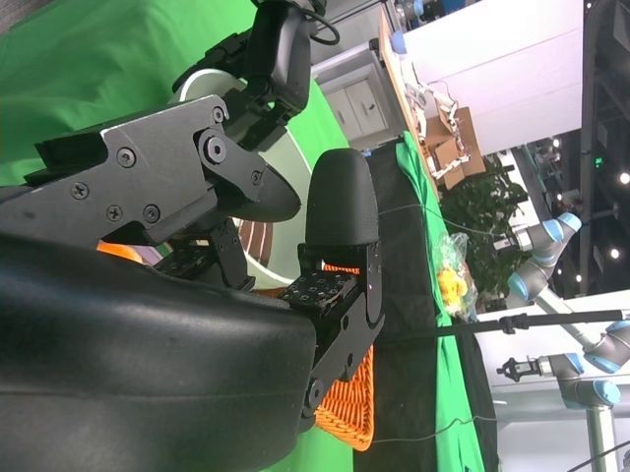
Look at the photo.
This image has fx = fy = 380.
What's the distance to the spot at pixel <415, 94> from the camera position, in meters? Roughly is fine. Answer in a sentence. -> In this image, the depth of the spot at pixel <415, 94> is roughly 2.14 meters.
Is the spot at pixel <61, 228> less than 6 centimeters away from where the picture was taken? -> no
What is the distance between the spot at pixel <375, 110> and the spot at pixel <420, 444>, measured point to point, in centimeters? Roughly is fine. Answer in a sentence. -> The spot at pixel <375, 110> and the spot at pixel <420, 444> sit about 183 centimeters from each other.
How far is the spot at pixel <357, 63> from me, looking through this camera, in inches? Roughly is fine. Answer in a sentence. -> The distance between the lens and the spot at pixel <357, 63> is 81 inches.
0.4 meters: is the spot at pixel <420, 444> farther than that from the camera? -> yes
